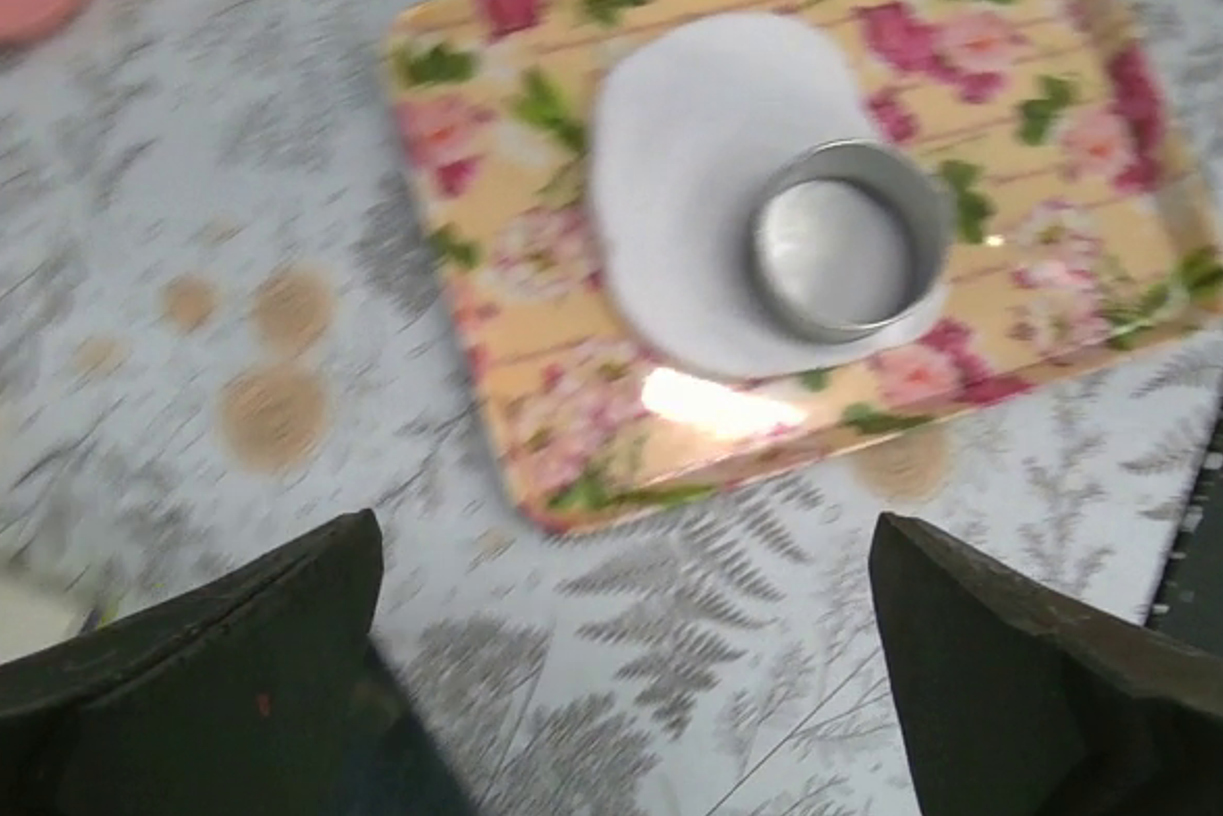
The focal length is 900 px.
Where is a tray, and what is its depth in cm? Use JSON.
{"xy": [972, 11], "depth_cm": 37.2}
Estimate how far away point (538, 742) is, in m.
0.32
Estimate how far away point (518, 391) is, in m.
0.34
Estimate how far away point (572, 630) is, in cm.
32.9
